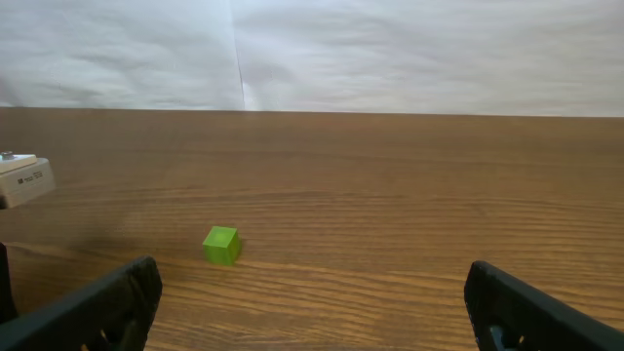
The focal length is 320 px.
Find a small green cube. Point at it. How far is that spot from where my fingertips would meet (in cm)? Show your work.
Where the fingertips would meet: at (311, 277), depth: about 9.9 cm
Small green cube: at (221, 243), depth: about 31.5 cm
Forward = object depth - fingertip depth = 31.5 - 9.9 = 21.6 cm
Right of the fingertips: about -8.8 cm
Down from the fingertips: about 3.3 cm
Straight-line distance = sqrt(forward^2 + right^2 + down^2) = sqrt(21.6^2 + (-8.8)^2 + 3.3^2) = 23.6 cm
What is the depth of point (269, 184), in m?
0.436
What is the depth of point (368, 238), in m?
0.346
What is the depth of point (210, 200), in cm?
41.1
